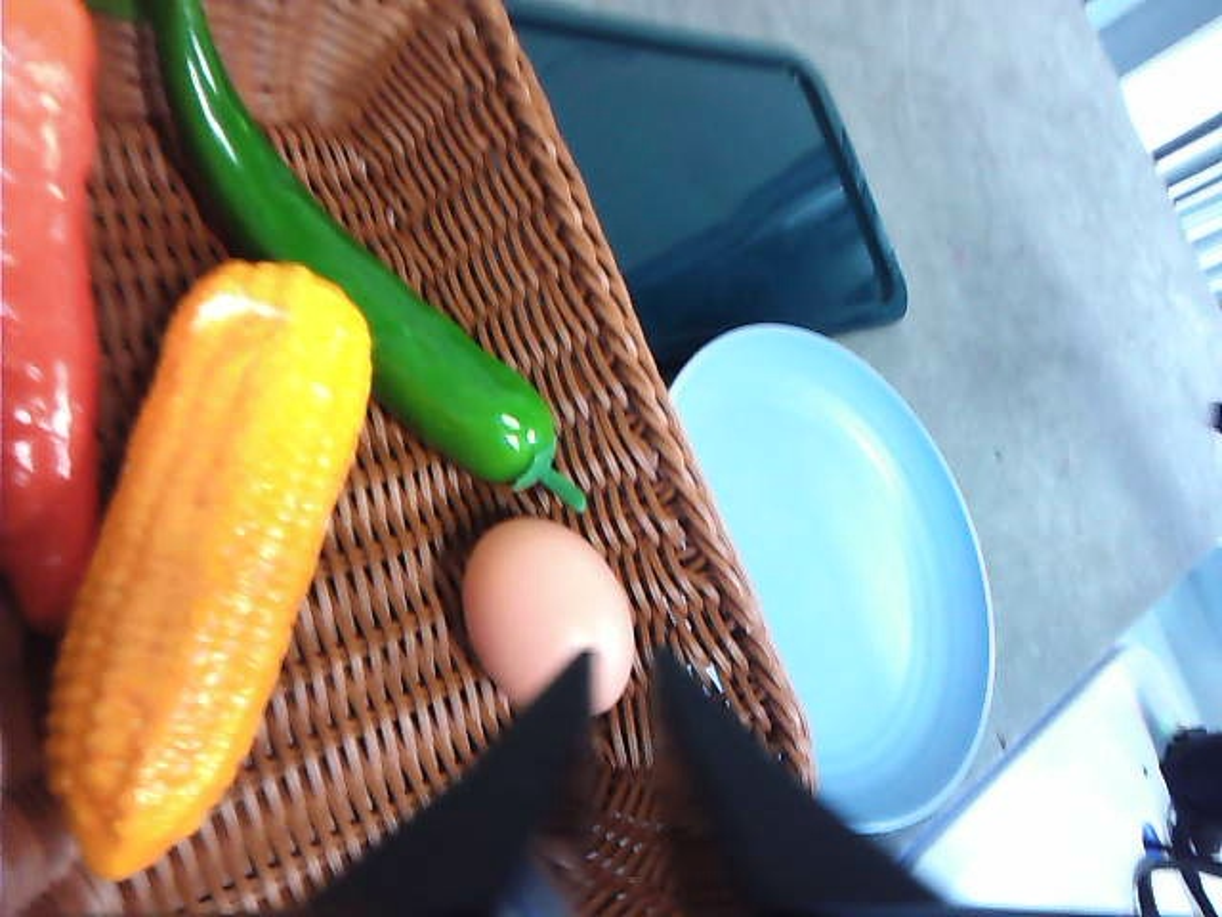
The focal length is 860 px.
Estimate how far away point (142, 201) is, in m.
0.236
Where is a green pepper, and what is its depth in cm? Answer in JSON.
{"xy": [382, 325], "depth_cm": 24.0}
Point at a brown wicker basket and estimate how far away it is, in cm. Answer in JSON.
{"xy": [478, 230], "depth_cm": 27.6}
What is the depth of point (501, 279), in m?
0.273
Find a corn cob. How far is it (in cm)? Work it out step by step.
Position in the image: (210, 554)
Endpoints: (97, 874), (303, 268)
Size in pixels = sqrt((303 - 97)^2 + (874 - 268)^2) = 640 px
Real size ≈ 13.3 cm
Distance from the camera = focal length * real size / size in pixels = 860 * 13.3 / 640 = 17.9 cm
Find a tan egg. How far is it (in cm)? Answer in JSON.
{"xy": [548, 612], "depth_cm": 23.1}
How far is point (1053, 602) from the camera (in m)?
0.490
